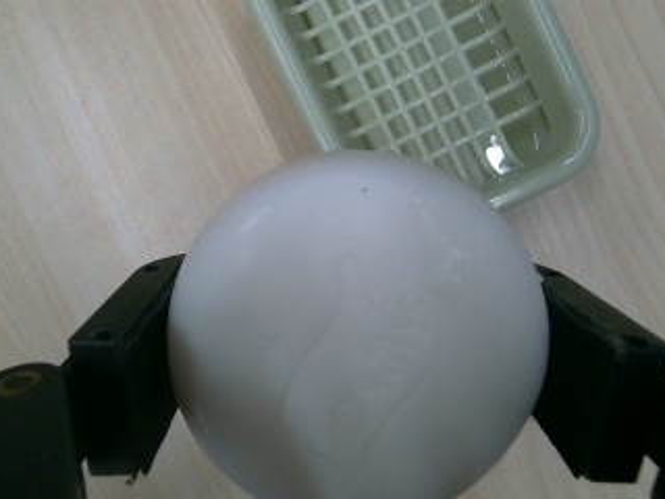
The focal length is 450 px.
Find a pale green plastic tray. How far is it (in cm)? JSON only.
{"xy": [435, 80], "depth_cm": 16.3}
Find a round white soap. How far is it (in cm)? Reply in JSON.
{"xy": [358, 319], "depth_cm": 6.8}
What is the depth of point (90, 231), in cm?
18.5
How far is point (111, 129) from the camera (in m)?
0.182
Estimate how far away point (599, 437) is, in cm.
6.8
